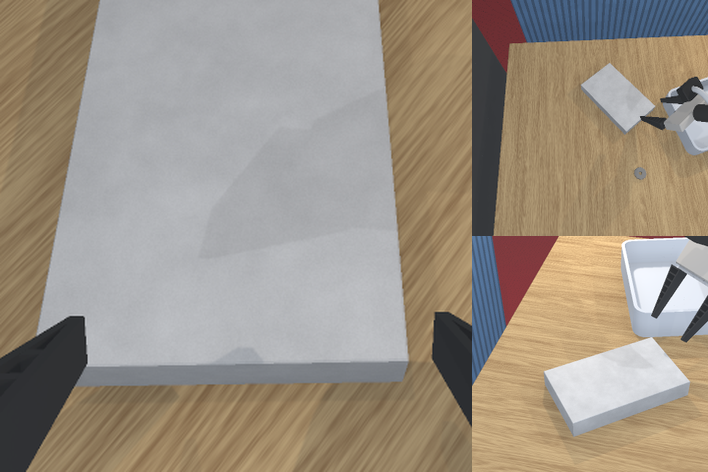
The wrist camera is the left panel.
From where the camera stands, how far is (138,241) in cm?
25.4

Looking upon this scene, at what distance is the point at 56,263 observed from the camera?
257 millimetres

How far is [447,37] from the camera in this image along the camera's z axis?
316mm

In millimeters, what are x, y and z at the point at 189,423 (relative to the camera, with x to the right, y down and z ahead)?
(-19, 78, 257)

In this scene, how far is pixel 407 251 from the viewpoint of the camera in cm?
27.1

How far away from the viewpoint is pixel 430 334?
25.3 cm

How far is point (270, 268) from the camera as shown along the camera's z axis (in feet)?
0.781

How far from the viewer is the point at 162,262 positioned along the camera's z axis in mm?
248

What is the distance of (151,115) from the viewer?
281 mm

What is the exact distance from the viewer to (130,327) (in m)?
0.239
